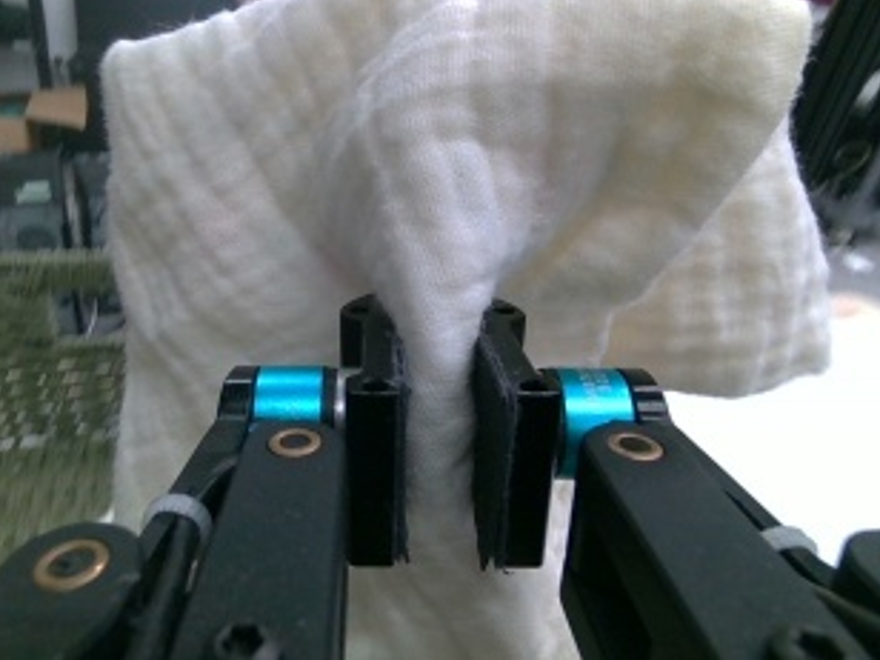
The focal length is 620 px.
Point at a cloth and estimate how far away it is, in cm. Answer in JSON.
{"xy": [444, 141], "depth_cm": 9.4}
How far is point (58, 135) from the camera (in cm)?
222.2
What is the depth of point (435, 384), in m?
0.092
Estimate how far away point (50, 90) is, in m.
2.487
